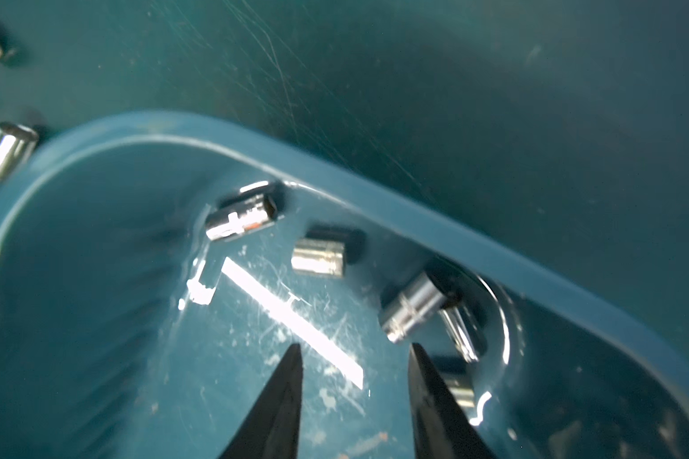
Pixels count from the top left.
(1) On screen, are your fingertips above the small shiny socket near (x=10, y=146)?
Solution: No.
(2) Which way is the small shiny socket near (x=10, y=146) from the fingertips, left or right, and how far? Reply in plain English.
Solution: For the small shiny socket near (x=10, y=146): 5.5 inches left.
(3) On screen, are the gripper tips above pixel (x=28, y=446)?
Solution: Yes.
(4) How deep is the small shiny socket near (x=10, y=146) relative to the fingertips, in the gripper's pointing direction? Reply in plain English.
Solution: About 2.2 inches along the axis.
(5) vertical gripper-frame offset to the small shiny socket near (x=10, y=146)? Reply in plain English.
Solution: Roughly 2.0 inches up.
